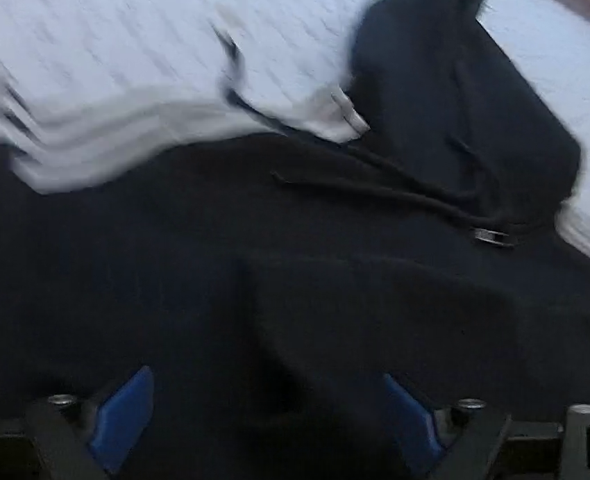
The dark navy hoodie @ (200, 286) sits 20 cm from the camera.
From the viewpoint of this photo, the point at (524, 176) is 36 cm away.
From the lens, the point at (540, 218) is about 36 cm away.
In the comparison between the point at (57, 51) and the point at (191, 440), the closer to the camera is the point at (191, 440).
